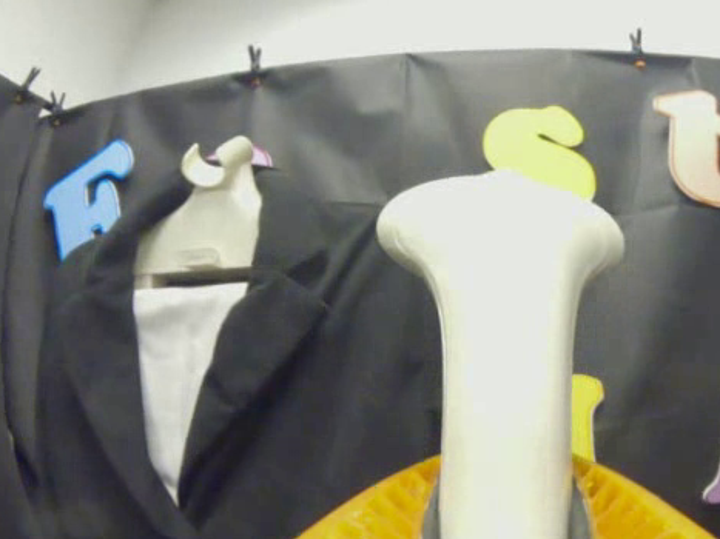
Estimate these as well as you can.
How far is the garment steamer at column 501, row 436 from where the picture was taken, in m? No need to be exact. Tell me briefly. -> Depth: 0.11 m.
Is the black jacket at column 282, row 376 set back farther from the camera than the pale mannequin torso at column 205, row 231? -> no
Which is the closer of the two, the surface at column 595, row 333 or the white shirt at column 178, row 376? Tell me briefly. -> The white shirt at column 178, row 376, I think.
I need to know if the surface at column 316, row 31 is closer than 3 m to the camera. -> yes
